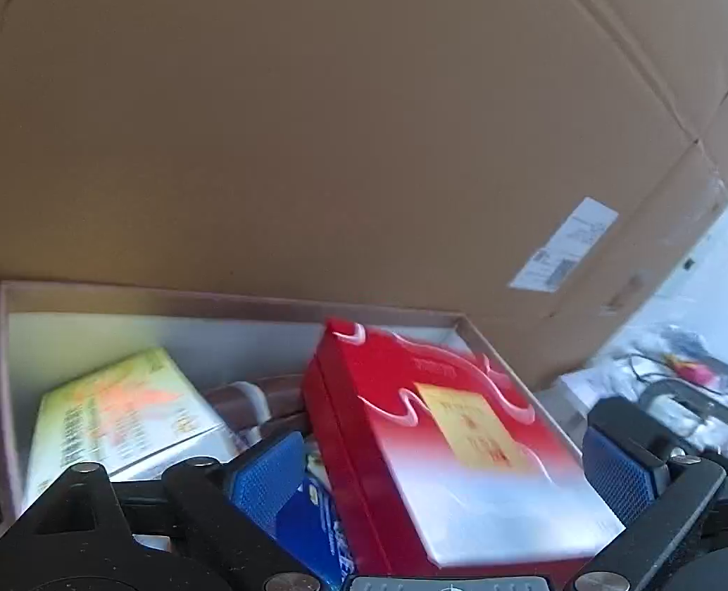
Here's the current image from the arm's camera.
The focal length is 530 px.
**Question:** Give me the direct distance from point column 536, row 129 to the big cardboard wall at column 286, row 77. I need it in inches.
**Answer:** around 5.9 inches

**Question:** What distance separates point column 585, row 82 from the container at column 4, row 365? I need it in inches.
**Answer:** around 11.8 inches

**Question:** Estimate the true distance between point column 443, row 278 and point column 629, row 45. I need it in inches.
**Answer:** around 7.3 inches

**Question:** Please report the distance between the lens and the container at column 4, row 365. I need it in inches.
**Answer:** around 5.7 inches

**Question:** please estimate depth for point column 229, row 233
I need it in inches.
**Answer:** around 8.6 inches

